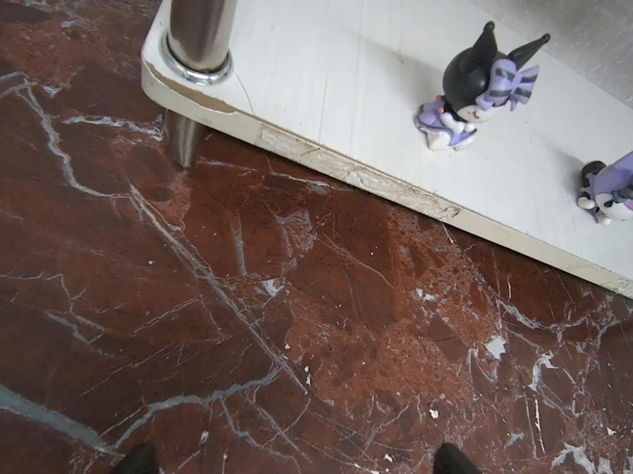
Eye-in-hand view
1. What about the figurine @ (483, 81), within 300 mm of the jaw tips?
Yes.
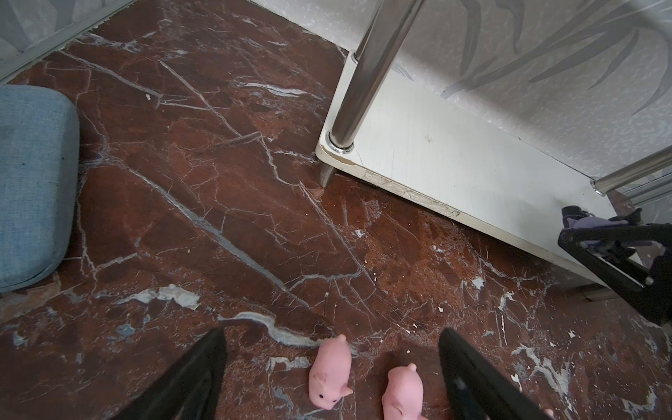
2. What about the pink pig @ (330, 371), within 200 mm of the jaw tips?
Yes.
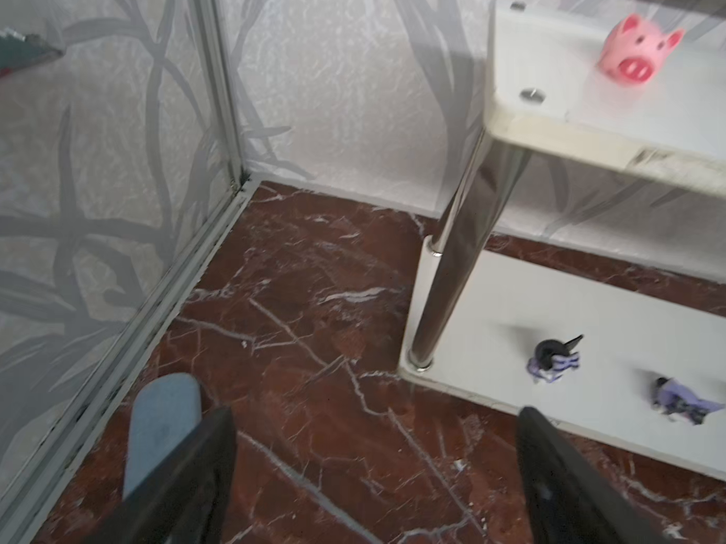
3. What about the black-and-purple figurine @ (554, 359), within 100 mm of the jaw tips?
No.
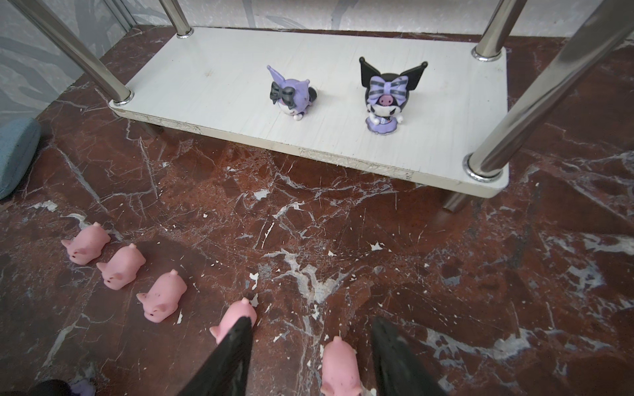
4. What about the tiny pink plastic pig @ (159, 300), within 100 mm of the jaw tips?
No.
